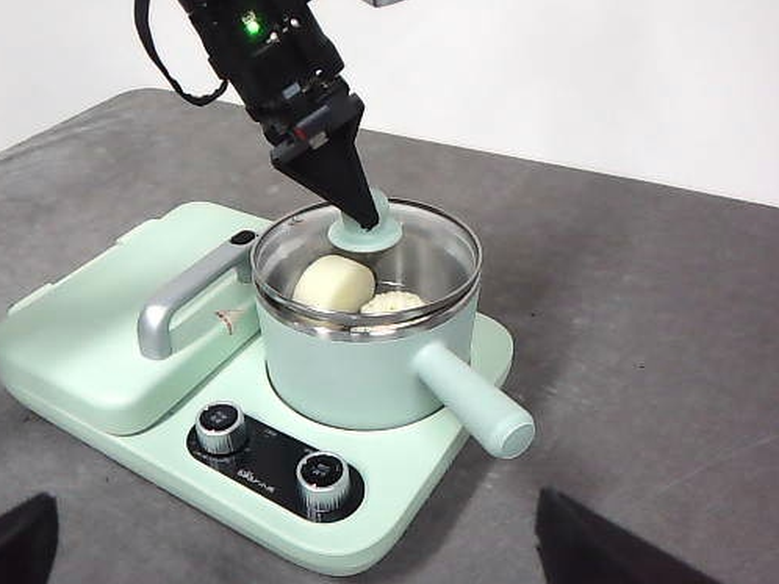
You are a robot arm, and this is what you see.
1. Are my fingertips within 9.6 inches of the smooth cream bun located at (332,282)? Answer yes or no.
No
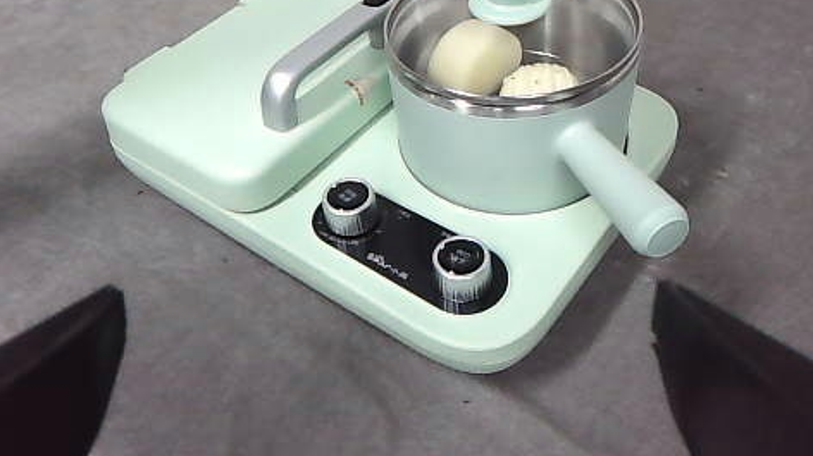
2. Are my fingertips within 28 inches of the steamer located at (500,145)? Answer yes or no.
Yes
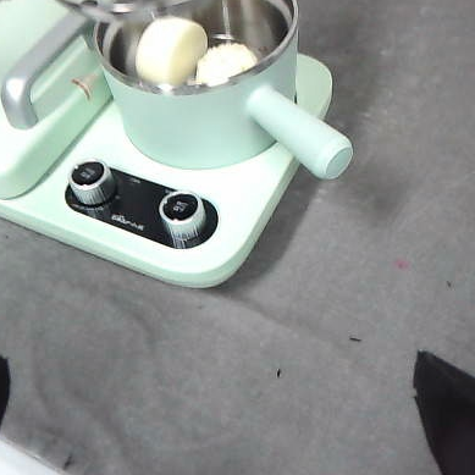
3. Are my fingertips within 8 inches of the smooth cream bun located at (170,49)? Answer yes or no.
No
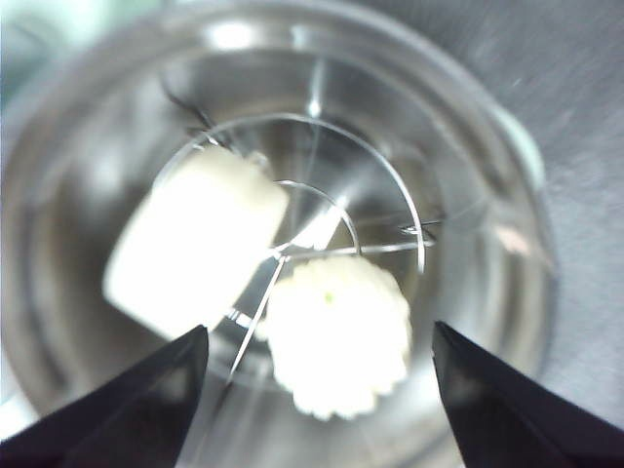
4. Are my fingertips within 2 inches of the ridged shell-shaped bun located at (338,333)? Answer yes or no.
Yes
